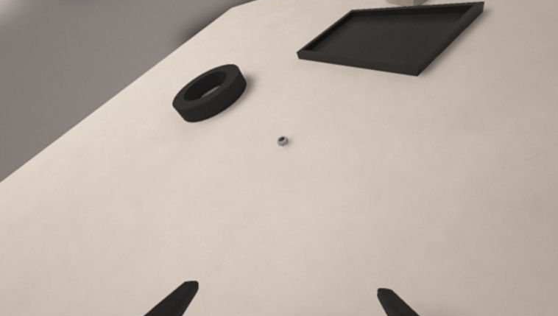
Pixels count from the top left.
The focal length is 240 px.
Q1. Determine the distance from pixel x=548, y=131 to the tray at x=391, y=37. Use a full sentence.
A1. The real-world distance between pixel x=548, y=131 and the tray at x=391, y=37 is approximately 20.1 cm.

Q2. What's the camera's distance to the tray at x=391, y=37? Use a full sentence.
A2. The z-distance from the camera to the tray at x=391, y=37 is 29.3 cm.

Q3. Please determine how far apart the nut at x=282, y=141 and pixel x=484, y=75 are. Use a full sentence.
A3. From the nut at x=282, y=141 to pixel x=484, y=75 it is 18.5 cm.

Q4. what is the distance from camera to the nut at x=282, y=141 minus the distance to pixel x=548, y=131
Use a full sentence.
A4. The distance from the camera to the nut at x=282, y=141 exceeds that to pixel x=548, y=131 by 9.9 cm.

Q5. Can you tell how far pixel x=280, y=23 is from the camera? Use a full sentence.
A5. Relative to the camera, pixel x=280, y=23 sits at a depth of 51.8 cm.

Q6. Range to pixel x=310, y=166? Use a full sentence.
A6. Along the camera's viewing axis, pixel x=310, y=166 is 20.6 cm out.

